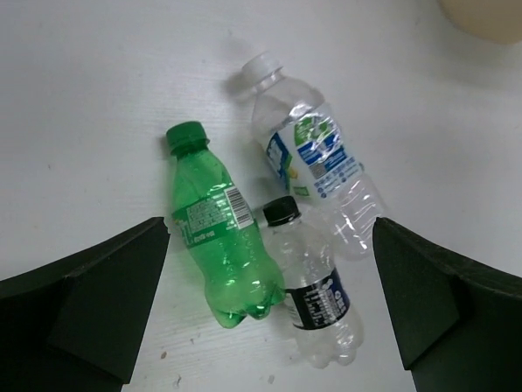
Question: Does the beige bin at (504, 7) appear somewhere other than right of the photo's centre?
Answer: no

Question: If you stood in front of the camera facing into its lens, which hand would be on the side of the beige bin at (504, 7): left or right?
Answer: left

